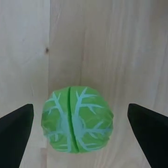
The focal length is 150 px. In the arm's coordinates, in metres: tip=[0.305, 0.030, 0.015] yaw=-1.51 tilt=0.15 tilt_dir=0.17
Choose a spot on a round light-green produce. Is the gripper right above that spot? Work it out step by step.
Round light-green produce: pixel (76, 120)
Where the gripper would land: (82, 111)
Gap right in the image ≈ -0.004 m
Gap up in the image ≈ 0.000 m
Image right, in the arm's axes = (cos(yaw), sin(yaw)) = (cos(-1.51), sin(-1.51)) = (0.061, -0.998)
Image up, in the arm's axes = (-sin(yaw), cos(yaw)) = (0.998, 0.061)
Move = gap right × image right + gap up × image up = -0.004 × (0.061, -0.998) + 0.000 × (0.998, 0.061) = (0.000, 0.004) m
Goal = tip + move = (0.305, 0.030) + (0.000, 0.004) = (0.305, 0.034) m
Length of the move = √(0.000² + 0.004²) = 0.004 m
Lined up (within 0.02 m)? 0.004 < 0.02, so yes
